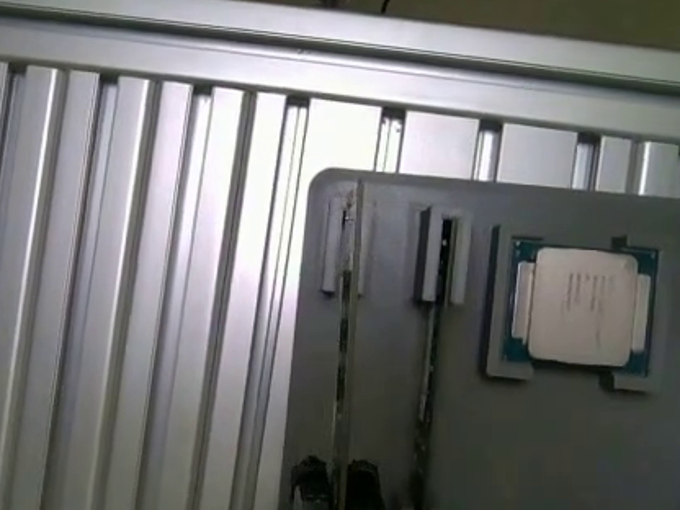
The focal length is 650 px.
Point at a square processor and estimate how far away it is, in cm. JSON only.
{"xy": [582, 301], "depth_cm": 23.9}
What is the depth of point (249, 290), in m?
0.266
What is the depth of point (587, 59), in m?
0.260
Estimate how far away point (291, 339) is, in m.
0.264
